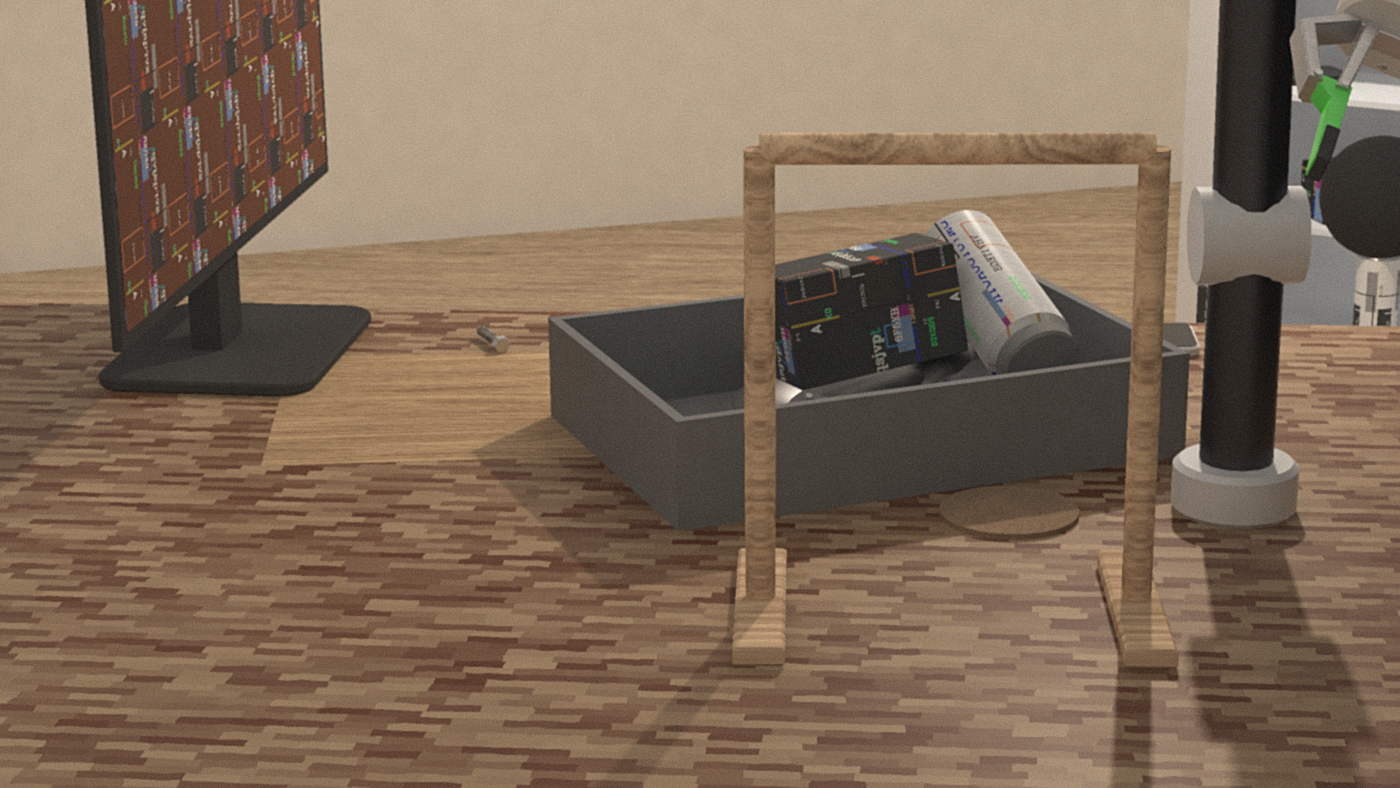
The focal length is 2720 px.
**Judging from the image, how far is point (x=688, y=292) from the monitor near (x=205, y=187)? Roughly is fine.**
Approximately 10 ft.

**Given 20 ft, is point (x=1084, y=343) nearer the camera than that?**
yes

**camera-to-point (x=568, y=14) minus camera-to-monitor near (x=205, y=187)? Roughly is fine.**
by 11 ft

**Depth-wise, point (x=251, y=297) or the jar near (x=1003, y=300): which comes first?**
That would be the jar near (x=1003, y=300).

